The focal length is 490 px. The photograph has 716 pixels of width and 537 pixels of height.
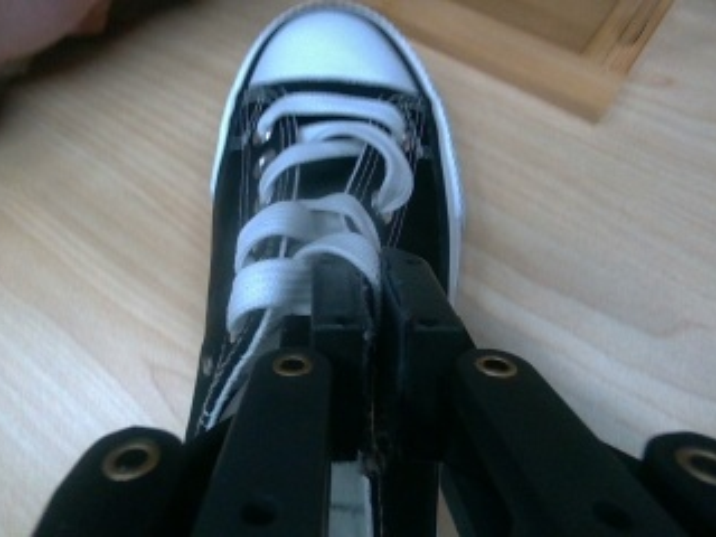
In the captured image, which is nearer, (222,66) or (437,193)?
(437,193)

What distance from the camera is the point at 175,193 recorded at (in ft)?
0.673

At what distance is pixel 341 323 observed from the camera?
81 mm

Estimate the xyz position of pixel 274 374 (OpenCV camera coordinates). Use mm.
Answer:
(-12, 15, 70)

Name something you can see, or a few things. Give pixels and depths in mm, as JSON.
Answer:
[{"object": "sneaker", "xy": [336, 144], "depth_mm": 156}]

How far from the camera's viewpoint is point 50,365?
0.179m

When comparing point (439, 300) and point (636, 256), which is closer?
point (439, 300)

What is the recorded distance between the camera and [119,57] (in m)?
0.233

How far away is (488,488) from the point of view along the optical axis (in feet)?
0.204

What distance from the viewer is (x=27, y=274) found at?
19.3cm

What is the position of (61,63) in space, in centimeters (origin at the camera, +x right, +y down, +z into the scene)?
(-15.0, -10.4, 23.2)

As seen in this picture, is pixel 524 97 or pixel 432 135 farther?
pixel 524 97

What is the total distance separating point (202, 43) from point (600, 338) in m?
0.220

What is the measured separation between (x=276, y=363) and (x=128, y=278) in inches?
5.67

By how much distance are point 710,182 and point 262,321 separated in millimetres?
193

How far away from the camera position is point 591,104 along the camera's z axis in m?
0.209

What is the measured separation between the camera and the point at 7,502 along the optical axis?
16.2 centimetres

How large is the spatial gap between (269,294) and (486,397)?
53mm
